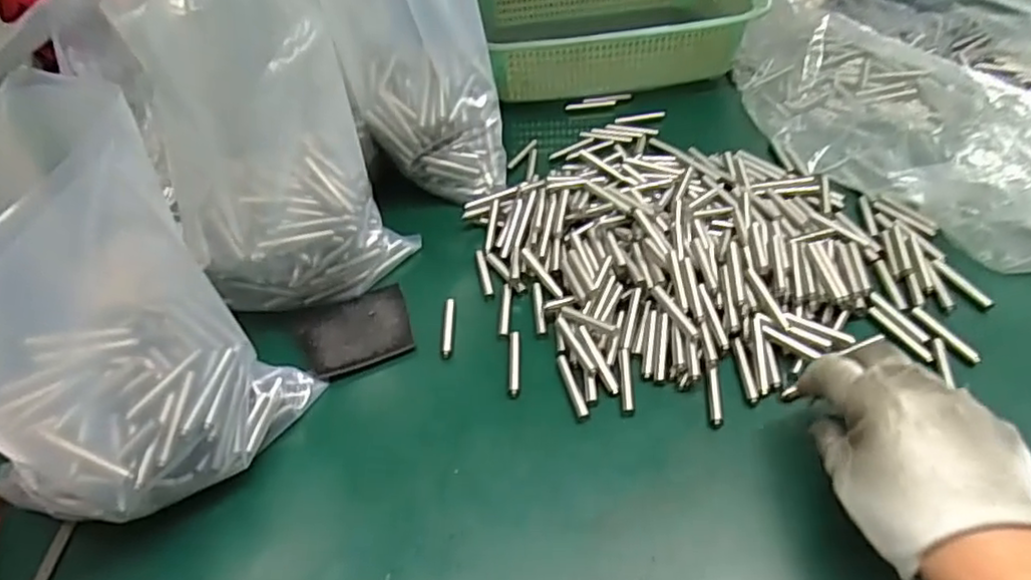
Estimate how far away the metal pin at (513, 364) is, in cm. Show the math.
Edges: (514, 330), (513, 398)
Physical size ≈ 4.3 cm
Size in pixels = √((514 - 513)² + (398 - 330)²) = 68 px
Focal length ≈ 660 px
Depth = focal length · physical size / size in pixels = 660 · 4.3 / 68 = 41.7 cm
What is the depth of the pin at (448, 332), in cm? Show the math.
Edges: (450, 297), (446, 359)
Physical size ≈ 4.2 cm
Size in pixels = √((450 - 446)² + (359 - 297)²) = 62 px
Depth = focal length · physical size / size in pixels = 660 · 4.2 / 62 = 44.7 cm
